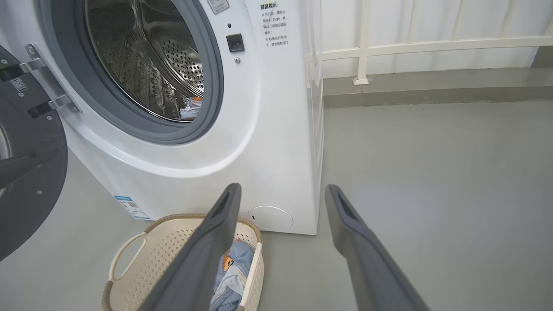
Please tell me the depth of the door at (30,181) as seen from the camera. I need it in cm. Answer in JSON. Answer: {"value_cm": 36.8}
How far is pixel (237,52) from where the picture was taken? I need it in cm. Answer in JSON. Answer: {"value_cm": 28.8}
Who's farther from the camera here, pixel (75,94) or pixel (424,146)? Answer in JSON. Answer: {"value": "pixel (424,146)"}
